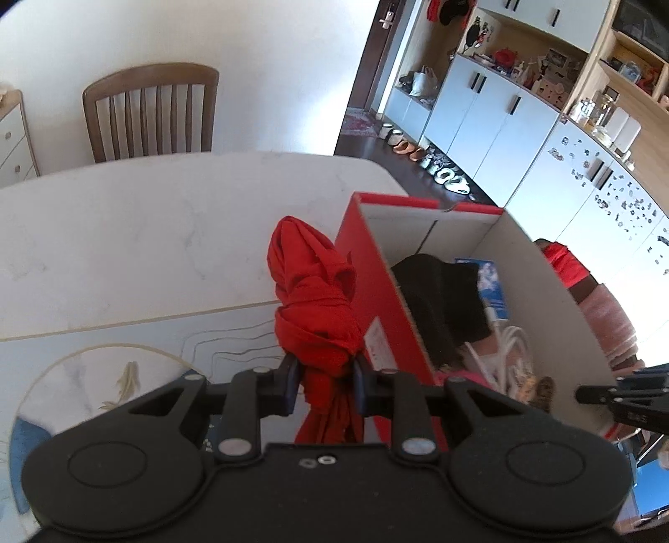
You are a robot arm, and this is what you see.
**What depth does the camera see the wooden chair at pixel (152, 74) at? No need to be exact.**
Approximately 667 millimetres

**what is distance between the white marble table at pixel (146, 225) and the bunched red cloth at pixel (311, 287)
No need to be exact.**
Approximately 283 millimetres

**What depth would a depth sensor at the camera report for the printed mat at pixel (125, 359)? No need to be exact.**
Approximately 220 millimetres

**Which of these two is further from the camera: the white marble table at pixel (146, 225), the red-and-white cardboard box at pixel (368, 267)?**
The white marble table

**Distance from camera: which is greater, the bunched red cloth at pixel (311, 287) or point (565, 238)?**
Point (565, 238)

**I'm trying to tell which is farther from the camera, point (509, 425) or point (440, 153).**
Point (440, 153)

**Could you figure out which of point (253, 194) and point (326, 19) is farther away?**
Point (326, 19)

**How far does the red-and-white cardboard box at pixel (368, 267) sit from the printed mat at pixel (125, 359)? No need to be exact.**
Approximately 217 millimetres

